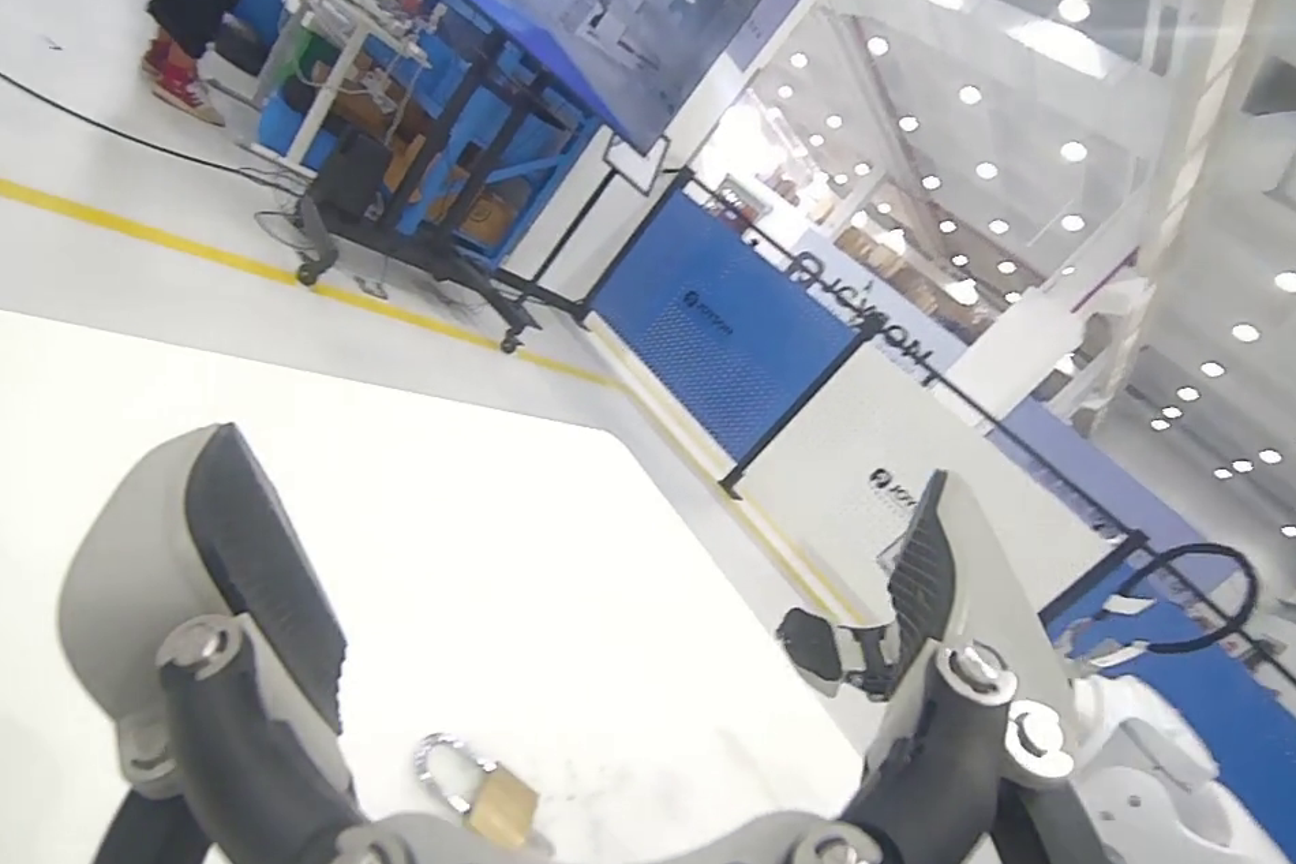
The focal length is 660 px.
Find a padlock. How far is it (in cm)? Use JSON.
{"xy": [501, 811], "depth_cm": 35.7}
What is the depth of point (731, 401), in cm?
328.6
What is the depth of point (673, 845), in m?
0.428
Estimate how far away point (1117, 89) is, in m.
4.339
